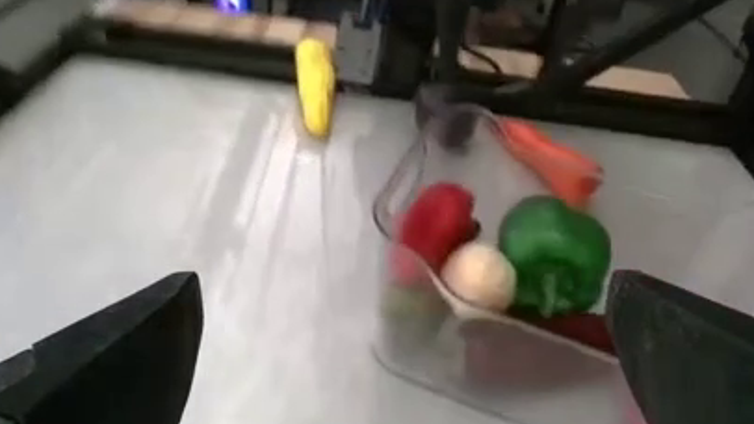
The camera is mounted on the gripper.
**Question:** The green pepper at (x=556, y=244) is on the left or the right of the end effector?
**Answer:** Right, no doubt.

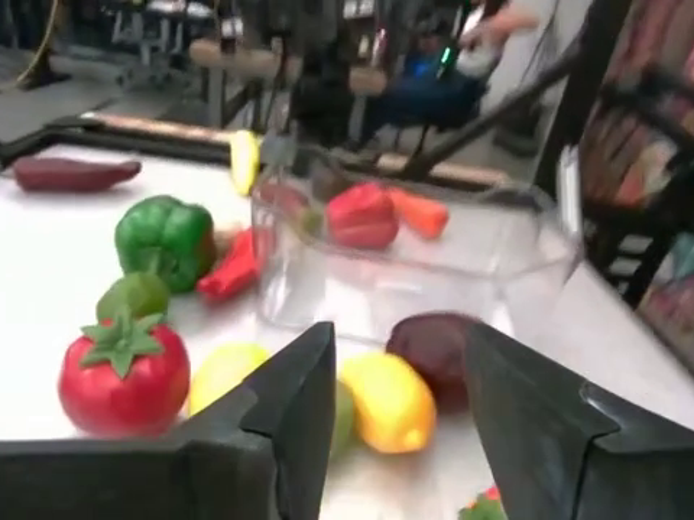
**Question:** The red tomato at (x=116, y=406) is on the left or the right of the end effector?
**Answer:** Left, no doubt.

